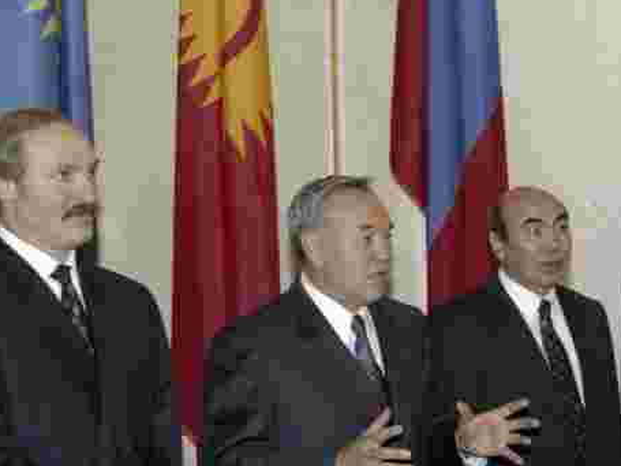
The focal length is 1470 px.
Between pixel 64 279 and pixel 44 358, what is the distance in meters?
0.17

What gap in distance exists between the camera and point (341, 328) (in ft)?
9.39

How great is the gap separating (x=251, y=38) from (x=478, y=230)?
2.89 ft

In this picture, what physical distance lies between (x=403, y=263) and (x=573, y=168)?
0.85 metres

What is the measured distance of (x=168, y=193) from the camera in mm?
5161

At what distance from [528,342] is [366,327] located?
2.05 ft

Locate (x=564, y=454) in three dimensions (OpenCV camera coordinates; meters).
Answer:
(0.58, 0.51, 3.34)

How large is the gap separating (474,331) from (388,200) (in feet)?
7.20

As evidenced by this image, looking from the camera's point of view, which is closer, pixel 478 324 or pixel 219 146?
pixel 478 324

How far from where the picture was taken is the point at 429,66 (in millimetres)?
4482

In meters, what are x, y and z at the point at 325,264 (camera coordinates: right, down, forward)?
(0.03, 0.06, 2.87)

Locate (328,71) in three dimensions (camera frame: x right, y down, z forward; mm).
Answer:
(67, -590, 5432)

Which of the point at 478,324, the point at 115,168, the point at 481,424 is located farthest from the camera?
the point at 115,168

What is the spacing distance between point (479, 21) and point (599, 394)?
4.76ft

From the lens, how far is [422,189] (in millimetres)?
4565

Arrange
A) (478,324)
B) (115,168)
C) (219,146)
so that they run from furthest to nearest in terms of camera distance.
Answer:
1. (115,168)
2. (219,146)
3. (478,324)

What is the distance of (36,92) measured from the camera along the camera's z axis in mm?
3848

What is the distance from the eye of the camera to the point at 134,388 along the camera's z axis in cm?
281

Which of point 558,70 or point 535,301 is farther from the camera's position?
point 558,70

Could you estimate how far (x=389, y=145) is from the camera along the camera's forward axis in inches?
205

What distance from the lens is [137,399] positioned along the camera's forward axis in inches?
111

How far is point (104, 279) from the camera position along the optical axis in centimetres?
287

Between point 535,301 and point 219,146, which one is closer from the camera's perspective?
point 535,301
